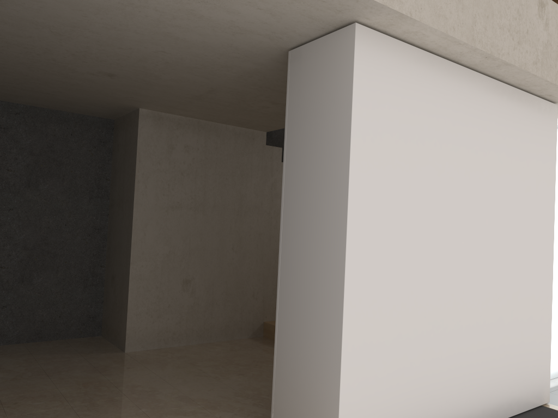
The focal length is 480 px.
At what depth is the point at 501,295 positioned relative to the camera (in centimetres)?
352

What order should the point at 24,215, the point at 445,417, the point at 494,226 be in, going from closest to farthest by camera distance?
1. the point at 445,417
2. the point at 494,226
3. the point at 24,215

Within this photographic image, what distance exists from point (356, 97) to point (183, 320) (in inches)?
138

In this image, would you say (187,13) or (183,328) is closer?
(187,13)

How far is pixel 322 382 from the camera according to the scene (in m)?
2.67

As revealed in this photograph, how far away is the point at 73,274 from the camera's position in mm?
5348

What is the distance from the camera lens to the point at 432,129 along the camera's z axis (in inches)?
120

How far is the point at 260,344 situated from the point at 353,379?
9.78ft

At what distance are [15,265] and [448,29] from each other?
15.2 feet

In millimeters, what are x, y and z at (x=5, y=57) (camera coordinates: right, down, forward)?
(-2024, -1117, 3571)

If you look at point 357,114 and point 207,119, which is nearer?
point 357,114

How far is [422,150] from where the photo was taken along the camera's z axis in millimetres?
2979

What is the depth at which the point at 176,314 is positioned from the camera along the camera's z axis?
5.22 metres

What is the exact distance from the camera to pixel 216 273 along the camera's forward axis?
5503 millimetres

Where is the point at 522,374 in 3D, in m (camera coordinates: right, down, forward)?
(1.87, 1.27, 3.71)

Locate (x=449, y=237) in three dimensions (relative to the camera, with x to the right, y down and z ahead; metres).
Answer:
(1.11, 0.19, 3.15)

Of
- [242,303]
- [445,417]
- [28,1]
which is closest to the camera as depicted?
[28,1]

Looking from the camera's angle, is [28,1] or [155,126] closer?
[28,1]

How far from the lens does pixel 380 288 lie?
2750 millimetres

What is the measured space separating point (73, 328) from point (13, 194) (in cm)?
159

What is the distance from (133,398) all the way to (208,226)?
2197 mm

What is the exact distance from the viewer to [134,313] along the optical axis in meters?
4.94

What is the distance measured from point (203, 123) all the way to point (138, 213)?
4.09ft
